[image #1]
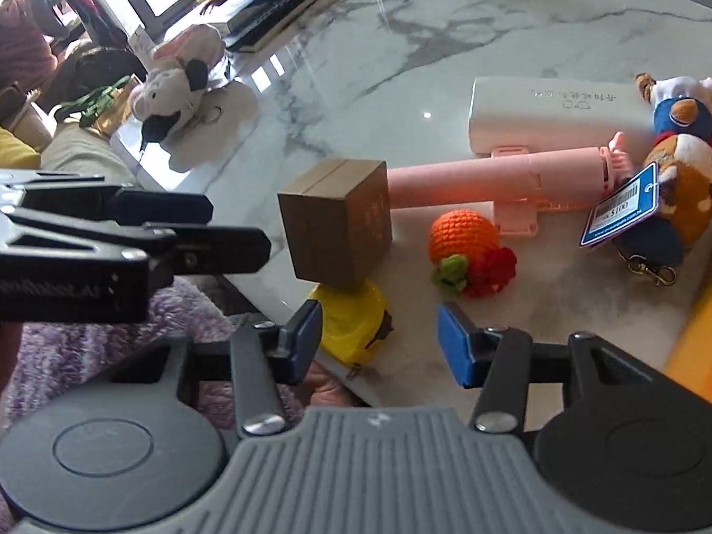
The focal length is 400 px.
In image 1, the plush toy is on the right.
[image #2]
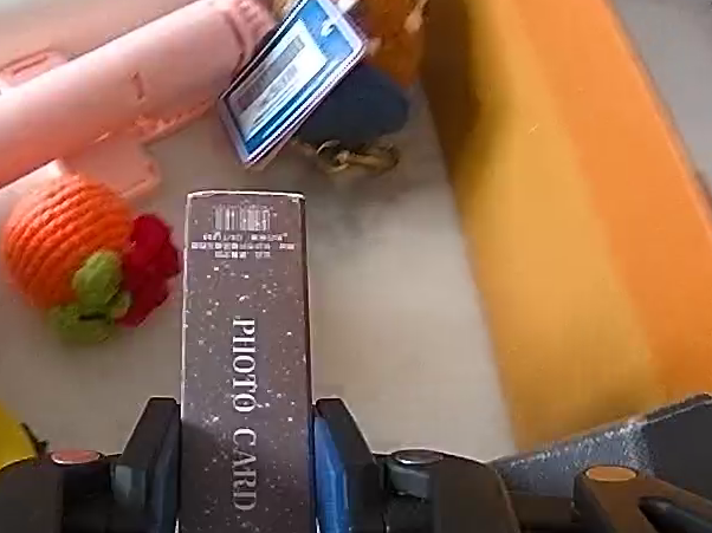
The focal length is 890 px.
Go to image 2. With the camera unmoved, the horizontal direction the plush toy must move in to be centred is right.
